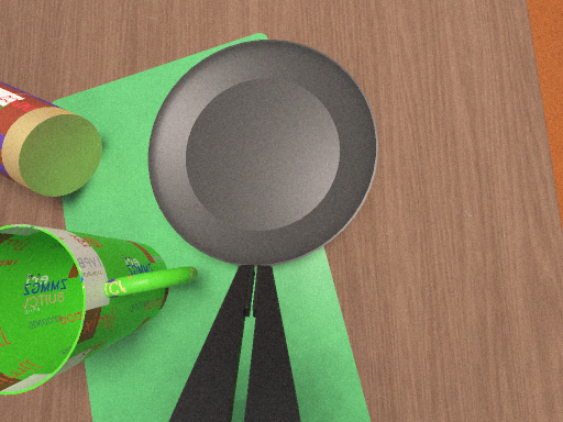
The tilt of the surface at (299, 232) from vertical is 71°.
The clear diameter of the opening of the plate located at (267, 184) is 17.2 centimetres.
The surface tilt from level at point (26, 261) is 86°.
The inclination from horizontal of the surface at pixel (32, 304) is 86°.
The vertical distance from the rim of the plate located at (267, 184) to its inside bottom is 1.1 centimetres.
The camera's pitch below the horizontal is 80°.
